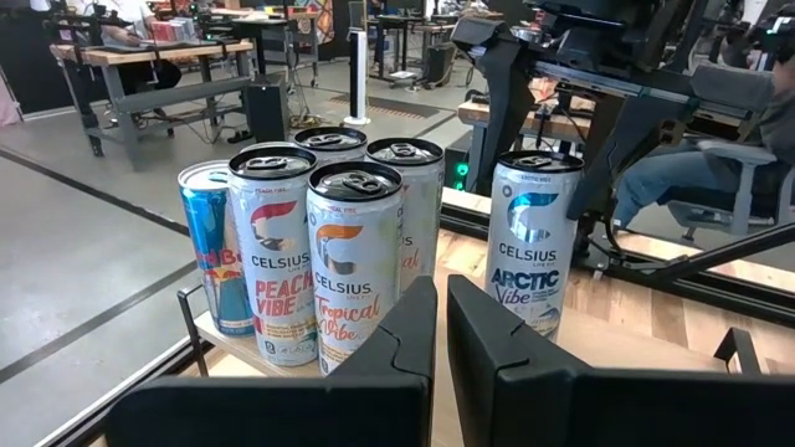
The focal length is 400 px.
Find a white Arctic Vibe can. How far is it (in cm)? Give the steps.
Position in the image: (534, 242)
Opposite edges: (489, 239), (573, 248)
Size in pixels = √((573 − 489)² + (248 − 239)²) = 84 px
Physical size ≈ 5.5 cm
Depth = focal length × physical size / size in pixels = 400 × 5.5 / 84 = 26.2 cm
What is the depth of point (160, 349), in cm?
159.6
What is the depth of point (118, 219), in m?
2.50
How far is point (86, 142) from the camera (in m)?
3.65
